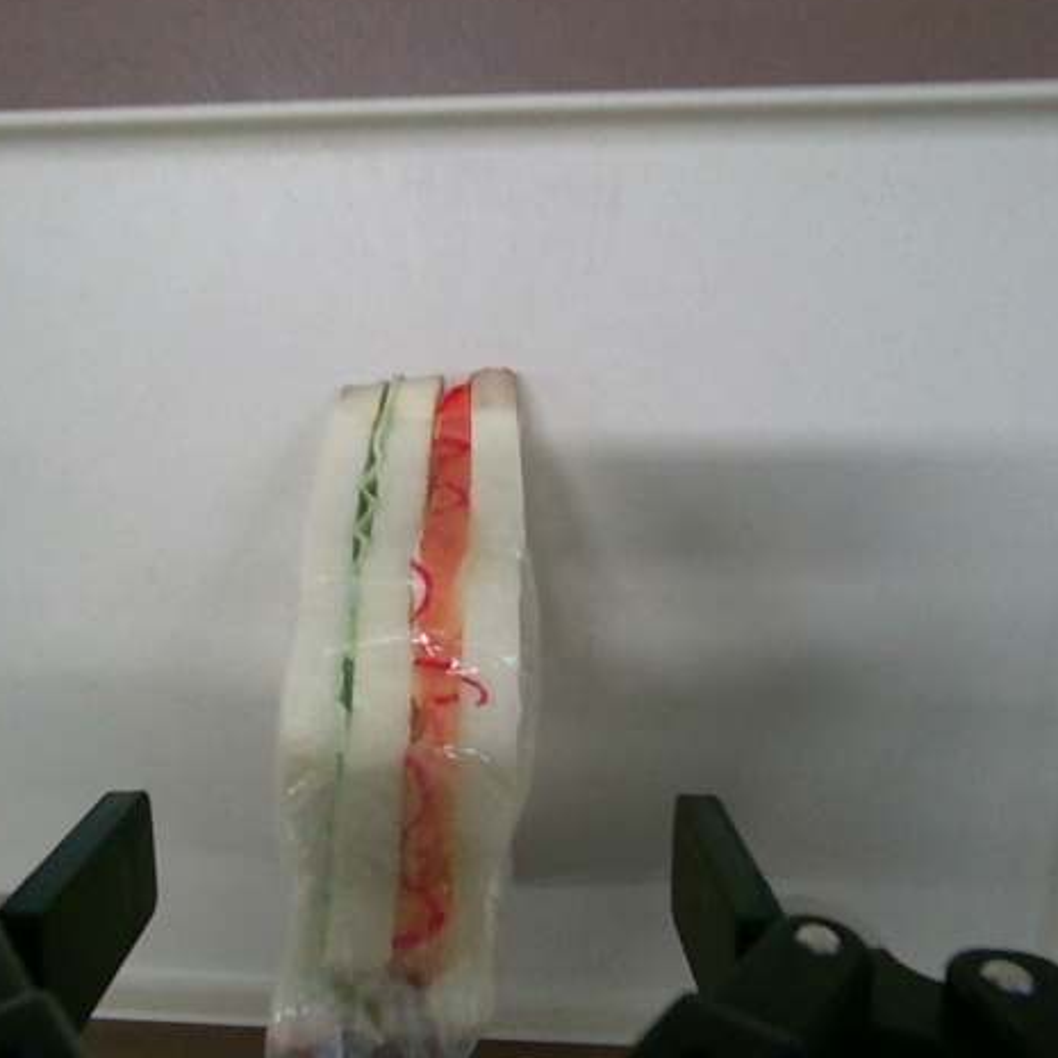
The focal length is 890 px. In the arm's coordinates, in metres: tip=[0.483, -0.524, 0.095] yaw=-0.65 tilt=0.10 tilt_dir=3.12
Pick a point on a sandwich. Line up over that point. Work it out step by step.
Sandwich: pixel (408, 717)
Where the gripper would land: (425, 787)
Error right in the picture ~ -0.003 m
Error up in the picture ~ 0.011 m
Picture right, in the arm's axes = (cos(yaw), sin(yaw)) = (cos(-0.65), sin(-0.65)) = (0.796, -0.605)
Picture up, in the arm's axes = (-sin(yaw), cos(yaw)) = (0.605, 0.796)
Move = error right * picture right + error up * picture up = -0.003 * (0.796, -0.605) + 0.011 * (0.605, 0.796) = (0.004, 0.011) m
New position = tip + move = (0.483, -0.524) + (0.004, 0.011) = (0.487, -0.513) m
Length of the move = sqrt(0.004**2 + 0.011**2) = 0.012 m
Lined up before the move (within 0.02 m)? 0.012 < 0.02, so yes
